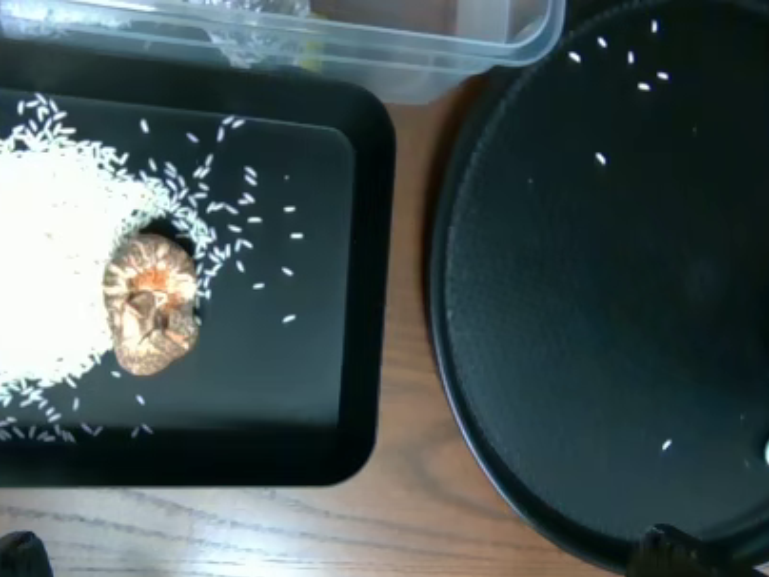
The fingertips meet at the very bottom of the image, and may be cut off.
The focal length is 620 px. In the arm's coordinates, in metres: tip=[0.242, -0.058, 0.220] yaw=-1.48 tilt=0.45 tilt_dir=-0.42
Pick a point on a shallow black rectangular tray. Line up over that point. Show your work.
Shallow black rectangular tray: pixel (263, 412)
Spot straight below the gripper: (237, 377)
Error right in the picture ≈ 0.013 m
Error up in the picture ≈ -0.018 m
Picture right, in the arm's axes = (cos(yaw), sin(yaw)) = (cos(-1.48), sin(-1.48)) = (0.091, -0.996)
Picture up, in the arm's axes = (-sin(yaw), cos(yaw)) = (0.996, 0.091)
Move = error right · picture right + error up · picture up = 0.013 · (0.091, -0.996) + (-0.018) · (0.996, 0.091) = (-0.017, -0.015) m
Target = tip + move = (0.242, -0.058) + (-0.017, -0.015) = (0.225, -0.073) m
Distance to move = √((-0.017)² + (-0.015)²) = 0.023 m
Lined up already (within 0.02 m)? 0.023 ≥ 0.02, so no
